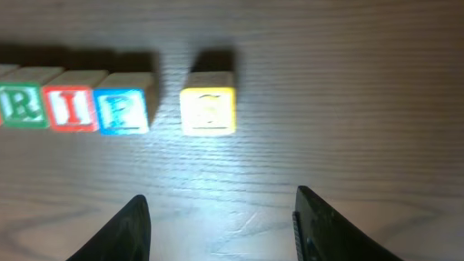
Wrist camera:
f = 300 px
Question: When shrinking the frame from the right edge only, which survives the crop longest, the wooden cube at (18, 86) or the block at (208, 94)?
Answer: the wooden cube

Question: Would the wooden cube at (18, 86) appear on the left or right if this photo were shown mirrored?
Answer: right

